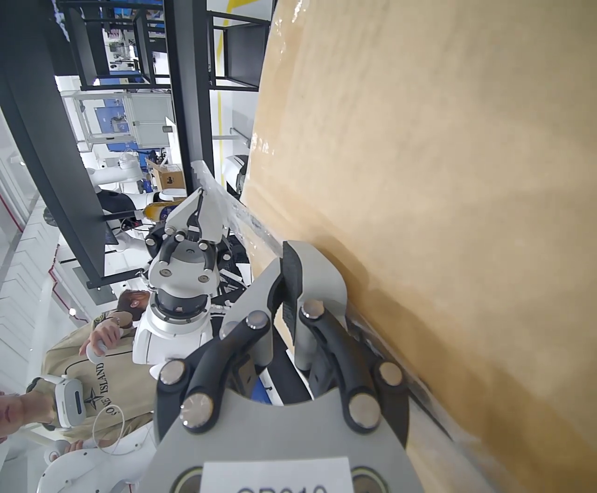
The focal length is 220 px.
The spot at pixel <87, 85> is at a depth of 93 cm.
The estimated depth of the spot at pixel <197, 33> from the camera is 37 cm.
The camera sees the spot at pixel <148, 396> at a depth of 75 cm.
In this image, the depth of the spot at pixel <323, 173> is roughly 11 cm.
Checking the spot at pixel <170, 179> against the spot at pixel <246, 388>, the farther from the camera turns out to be the spot at pixel <170, 179>.
